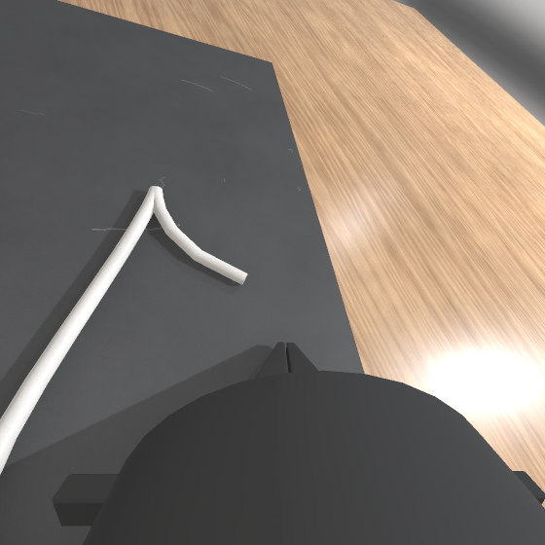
Prompt: Check whether the spot at pixel (x=274, y=143) lies at a greater depth than the spot at pixel (x=369, y=344). Reply YES or NO.
Response: YES.

Prompt: Please determine whether the spot at pixel (x=238, y=313) is closer to the camera than the spot at pixel (x=79, y=113). Reply YES or NO.
Response: YES.

Prompt: How far is the spot at pixel (x=95, y=107) from where the picture was taken (cm)?
Response: It's about 15.7 centimeters away.

Prompt: depth of the spot at pixel (x=128, y=147)
Use cm.
Response: Depth: 15.0 centimeters.

